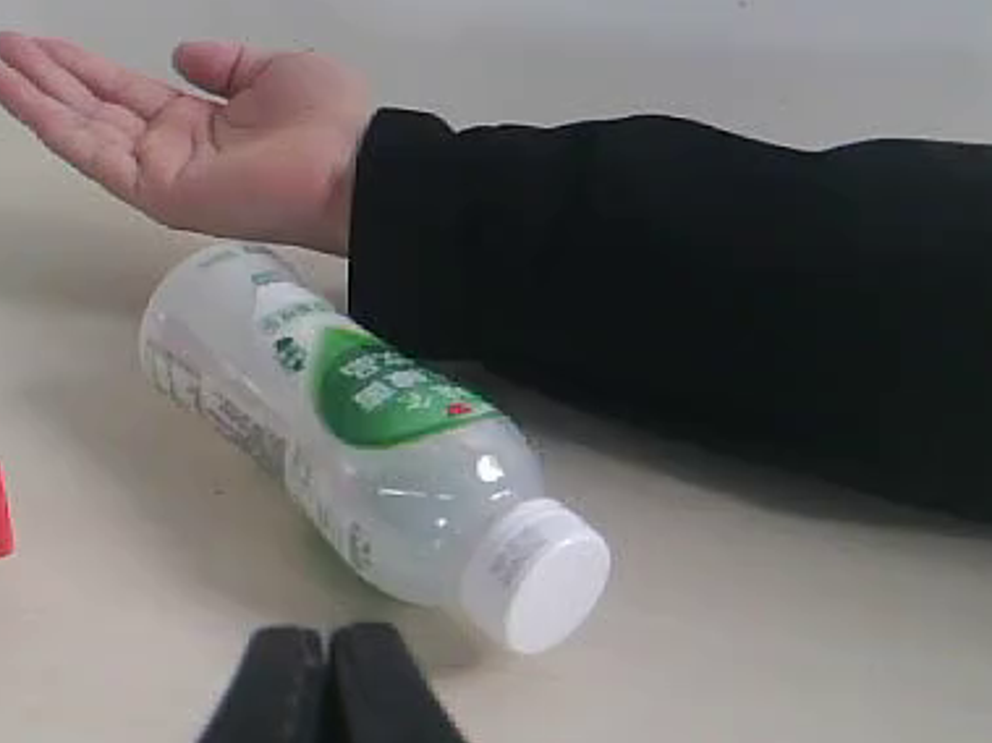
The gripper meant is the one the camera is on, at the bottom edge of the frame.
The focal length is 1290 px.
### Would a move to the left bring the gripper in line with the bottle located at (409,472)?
nope

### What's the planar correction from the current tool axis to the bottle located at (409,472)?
2.9 centimetres to the right; 8.0 centimetres down

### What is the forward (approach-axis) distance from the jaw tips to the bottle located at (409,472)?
22.7 centimetres

